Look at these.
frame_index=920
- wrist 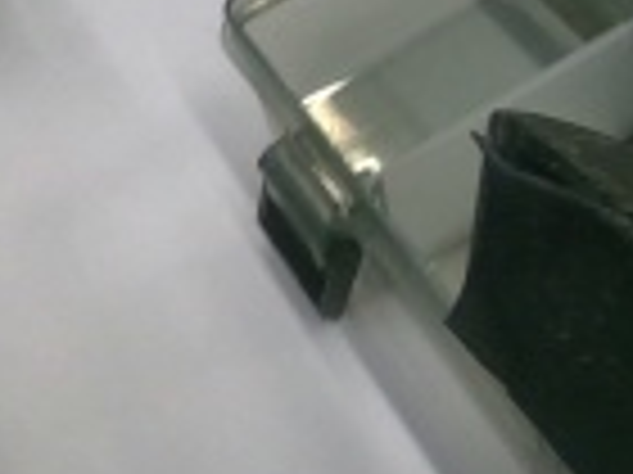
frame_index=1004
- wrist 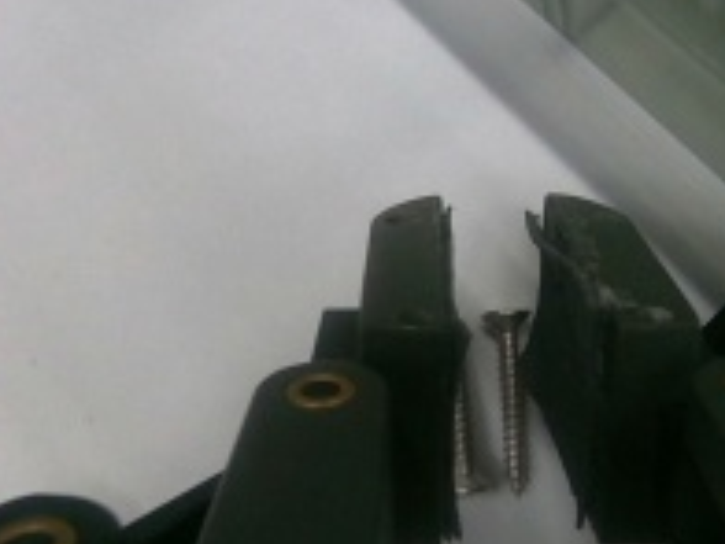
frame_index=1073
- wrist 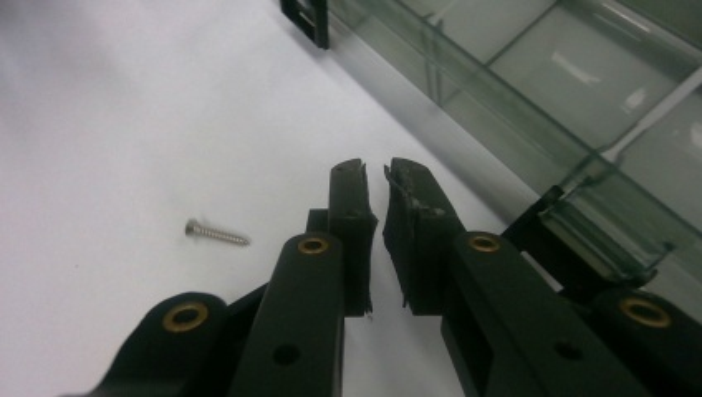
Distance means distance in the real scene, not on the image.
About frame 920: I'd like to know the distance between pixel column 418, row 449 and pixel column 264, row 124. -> 79mm
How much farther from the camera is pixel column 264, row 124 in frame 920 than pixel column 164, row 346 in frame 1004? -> 98mm
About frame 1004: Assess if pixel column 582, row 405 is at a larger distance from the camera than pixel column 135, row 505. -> no
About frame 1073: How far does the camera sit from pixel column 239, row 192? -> 134mm
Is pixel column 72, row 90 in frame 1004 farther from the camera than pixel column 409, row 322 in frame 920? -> no
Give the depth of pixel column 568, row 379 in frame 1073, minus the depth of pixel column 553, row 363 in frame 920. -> -50mm
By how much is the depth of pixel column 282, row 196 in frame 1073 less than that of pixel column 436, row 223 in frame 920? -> 60mm
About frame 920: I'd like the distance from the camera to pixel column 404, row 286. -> 165mm
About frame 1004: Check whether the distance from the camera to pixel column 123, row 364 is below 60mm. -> no
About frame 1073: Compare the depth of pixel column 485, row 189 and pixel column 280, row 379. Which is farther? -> pixel column 485, row 189
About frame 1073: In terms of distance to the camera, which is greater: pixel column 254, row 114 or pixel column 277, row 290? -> pixel column 254, row 114
